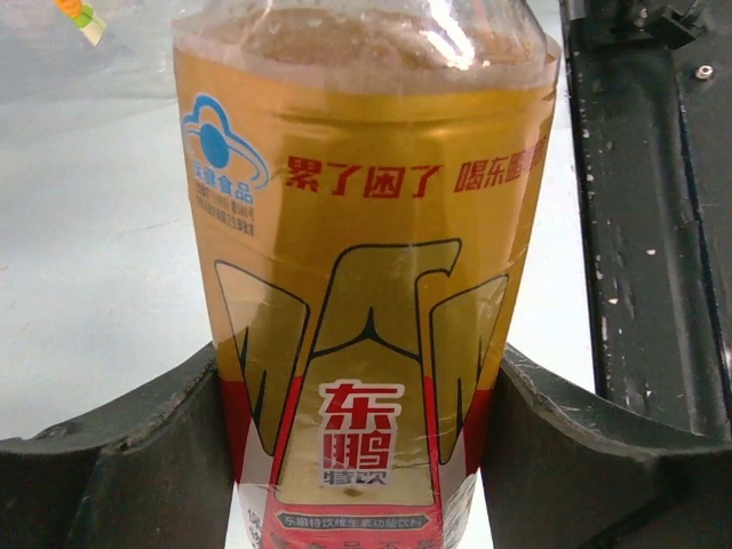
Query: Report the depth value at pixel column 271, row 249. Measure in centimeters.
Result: ~7.5 cm
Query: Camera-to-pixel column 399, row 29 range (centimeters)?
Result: ~6.3 cm
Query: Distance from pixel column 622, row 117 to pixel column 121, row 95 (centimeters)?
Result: ~42.3 cm
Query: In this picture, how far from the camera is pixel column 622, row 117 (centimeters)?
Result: ~32.3 cm
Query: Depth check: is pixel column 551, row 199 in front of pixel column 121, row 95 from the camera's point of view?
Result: Yes
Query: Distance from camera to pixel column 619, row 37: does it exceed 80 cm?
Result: No
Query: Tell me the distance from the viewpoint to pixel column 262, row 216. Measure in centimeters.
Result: ~7.3 cm
